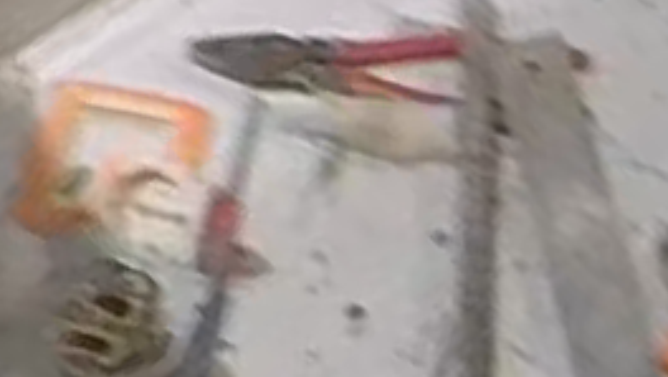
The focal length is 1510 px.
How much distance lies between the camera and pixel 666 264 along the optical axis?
69.2cm

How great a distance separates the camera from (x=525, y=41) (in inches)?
29.36

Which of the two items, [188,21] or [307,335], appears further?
[188,21]

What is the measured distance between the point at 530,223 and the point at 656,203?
6.1 centimetres

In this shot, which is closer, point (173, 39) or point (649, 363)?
point (649, 363)

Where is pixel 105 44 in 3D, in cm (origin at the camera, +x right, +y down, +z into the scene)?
(-11.5, -7.3, 76.5)

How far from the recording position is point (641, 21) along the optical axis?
0.757m

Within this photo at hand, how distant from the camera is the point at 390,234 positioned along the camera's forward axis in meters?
0.712

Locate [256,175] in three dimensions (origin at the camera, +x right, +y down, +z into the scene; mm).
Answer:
(-37, -6, 726)

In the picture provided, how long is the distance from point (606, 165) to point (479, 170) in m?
0.061

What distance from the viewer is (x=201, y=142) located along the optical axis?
0.734 m

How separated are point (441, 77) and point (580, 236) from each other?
0.336ft

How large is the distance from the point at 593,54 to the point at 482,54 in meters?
0.057

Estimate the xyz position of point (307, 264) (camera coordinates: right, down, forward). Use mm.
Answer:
(-12, 35, 710)

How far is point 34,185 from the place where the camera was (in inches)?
28.96

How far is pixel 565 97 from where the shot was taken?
734mm

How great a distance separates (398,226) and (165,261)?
110 millimetres

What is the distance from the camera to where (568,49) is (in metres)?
0.746

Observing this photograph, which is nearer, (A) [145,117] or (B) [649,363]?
(B) [649,363]

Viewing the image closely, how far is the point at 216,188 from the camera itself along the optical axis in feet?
2.362

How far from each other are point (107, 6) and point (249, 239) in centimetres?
15.2
